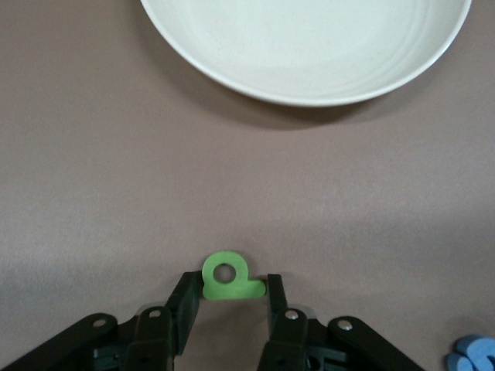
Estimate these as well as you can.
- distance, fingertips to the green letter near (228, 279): 15 mm
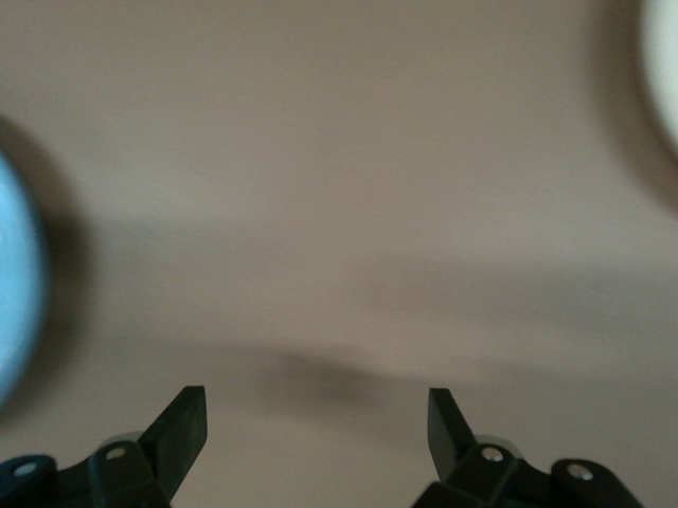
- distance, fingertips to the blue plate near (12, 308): 173 mm
